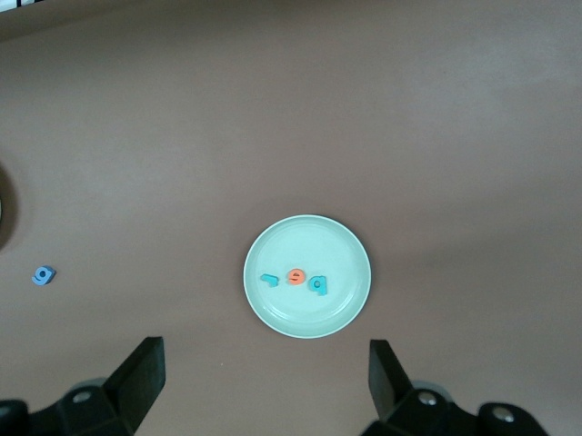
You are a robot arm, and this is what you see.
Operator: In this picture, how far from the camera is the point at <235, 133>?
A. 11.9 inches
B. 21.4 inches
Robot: B
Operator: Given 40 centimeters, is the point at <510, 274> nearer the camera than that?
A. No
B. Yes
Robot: A
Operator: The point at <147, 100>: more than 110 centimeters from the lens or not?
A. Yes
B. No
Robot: B
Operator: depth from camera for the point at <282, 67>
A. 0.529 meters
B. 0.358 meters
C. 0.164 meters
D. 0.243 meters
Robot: A
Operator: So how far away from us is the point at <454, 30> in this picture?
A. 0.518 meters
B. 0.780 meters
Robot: A
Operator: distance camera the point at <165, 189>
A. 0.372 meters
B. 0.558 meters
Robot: B
